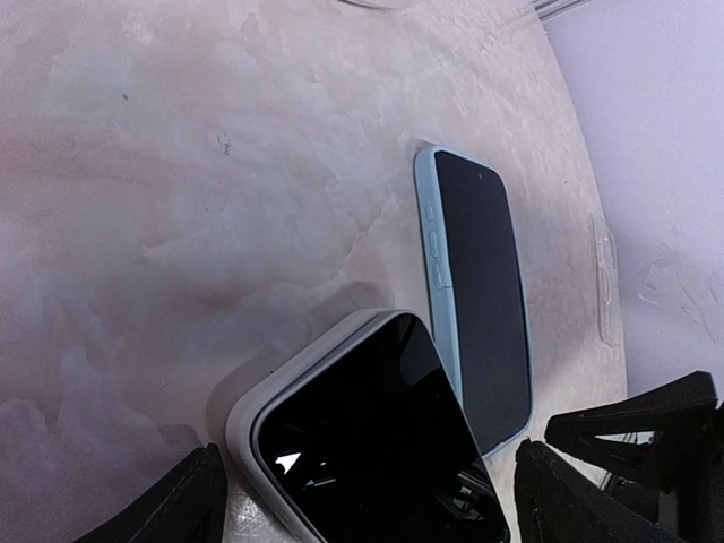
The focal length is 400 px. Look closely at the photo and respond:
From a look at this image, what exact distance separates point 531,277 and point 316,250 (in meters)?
0.180

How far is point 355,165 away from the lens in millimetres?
157

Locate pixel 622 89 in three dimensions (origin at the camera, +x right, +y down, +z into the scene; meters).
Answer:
(0.428, -0.300, 0.515)

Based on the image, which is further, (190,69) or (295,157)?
(295,157)

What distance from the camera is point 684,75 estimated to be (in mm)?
432

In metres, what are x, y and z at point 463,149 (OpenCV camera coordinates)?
(0.059, -0.072, 0.223)

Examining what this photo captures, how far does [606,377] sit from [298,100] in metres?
0.431

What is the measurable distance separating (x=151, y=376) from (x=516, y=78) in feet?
1.258

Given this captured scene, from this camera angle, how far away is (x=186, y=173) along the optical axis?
10.7 centimetres

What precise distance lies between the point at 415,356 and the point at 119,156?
110 millimetres

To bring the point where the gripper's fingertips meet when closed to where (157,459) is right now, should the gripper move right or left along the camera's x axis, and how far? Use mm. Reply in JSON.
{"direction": "left", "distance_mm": 55}

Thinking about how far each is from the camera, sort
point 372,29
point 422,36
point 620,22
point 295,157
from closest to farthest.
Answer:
point 295,157
point 372,29
point 422,36
point 620,22

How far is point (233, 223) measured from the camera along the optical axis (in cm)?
11.6

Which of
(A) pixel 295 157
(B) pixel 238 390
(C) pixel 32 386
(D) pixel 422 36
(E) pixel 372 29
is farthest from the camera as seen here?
(D) pixel 422 36

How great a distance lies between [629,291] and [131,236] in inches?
25.71

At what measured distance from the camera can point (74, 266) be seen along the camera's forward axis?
82mm

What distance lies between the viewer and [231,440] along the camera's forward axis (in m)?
0.099

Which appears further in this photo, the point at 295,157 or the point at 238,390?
the point at 295,157

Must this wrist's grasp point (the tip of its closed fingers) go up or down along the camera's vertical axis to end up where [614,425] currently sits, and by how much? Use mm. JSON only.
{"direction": "down", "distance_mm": 20}

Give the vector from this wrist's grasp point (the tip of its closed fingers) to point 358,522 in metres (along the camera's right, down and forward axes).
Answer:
(-0.003, 0.026, 0.012)

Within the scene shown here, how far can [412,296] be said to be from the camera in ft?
0.549

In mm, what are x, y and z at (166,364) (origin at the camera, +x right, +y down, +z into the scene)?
(-52, 24, 95)

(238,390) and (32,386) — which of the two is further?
(238,390)

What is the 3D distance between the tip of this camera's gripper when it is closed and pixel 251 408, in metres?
0.035

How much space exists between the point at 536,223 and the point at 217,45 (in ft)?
0.829

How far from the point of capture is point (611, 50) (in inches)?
20.37

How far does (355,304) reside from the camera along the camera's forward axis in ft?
0.474
